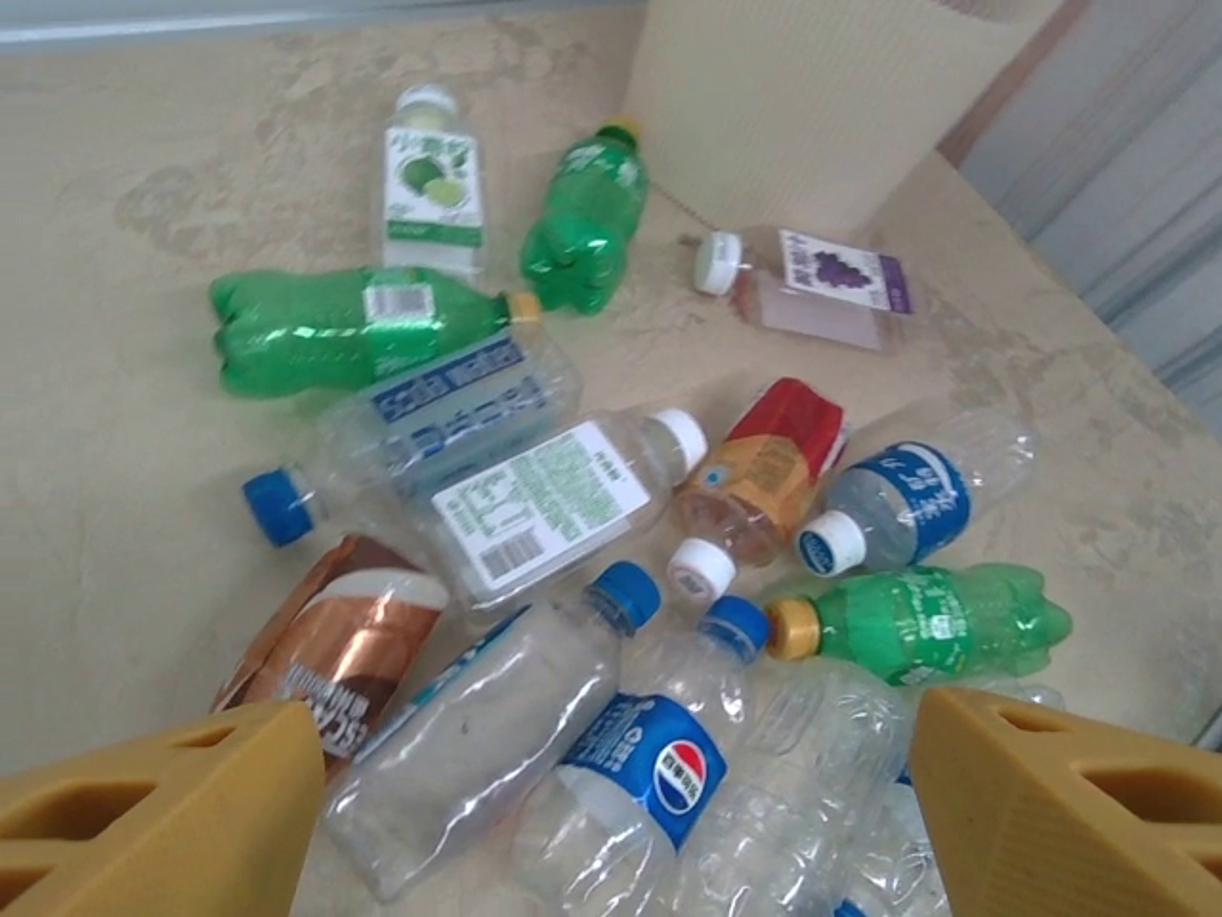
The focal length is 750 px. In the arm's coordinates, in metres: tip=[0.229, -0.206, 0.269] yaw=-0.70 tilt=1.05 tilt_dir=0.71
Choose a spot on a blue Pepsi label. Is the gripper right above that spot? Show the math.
Blue Pepsi label: at (659, 765)
Going straight down, the gripper lands at: (442, 857)
Offset right in the picture ≈ 0.078 m
Offset up in the picture ≈ 0.034 m
Picture right, in the arm's axes = (cos(yaw), sin(yaw)) = (cos(-0.70), sin(-0.70)) = (0.765, -0.644)
Picture up, in the arm's axes = (-sin(yaw), cos(yaw)) = (0.644, 0.765)
Move = offset right · picture right + offset up · picture up = 0.078 · (0.765, -0.644) + 0.034 · (0.644, 0.765) = (0.082, -0.024) m
New position = tip + move = (0.229, -0.206) + (0.082, -0.024) = (0.311, -0.230) m
Length of the move = √(0.082² + (-0.024)²) = 0.085 m
Lined up (within 0.02 m)? 0.085 ≥ 0.02, so no
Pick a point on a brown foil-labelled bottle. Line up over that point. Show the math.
Brown foil-labelled bottle: at (335, 650)
Going straight down, the gripper lands at: (442, 857)
Offset right in the picture ≈ -0.049 m
Offset up in the picture ≈ 0.066 m
Picture right, in the arm's axes = (cos(yaw), sin(yaw)) = (cos(-0.70), sin(-0.70)) = (0.765, -0.644)
Picture up, in the arm's axes = (-sin(yaw), cos(yaw)) = (0.644, 0.765)
Move = offset right · picture right + offset up · picture up = -0.049 · (0.765, -0.644) + 0.066 · (0.644, 0.765) = (0.005, 0.082) m
New position = tip + move = (0.229, -0.206) + (0.005, 0.082) = (0.234, -0.124) m
Length of the move = √(0.005² + 0.082²) = 0.082 m
Lined up to begin with (within 0.02 m)? 0.082 ≥ 0.02, so no
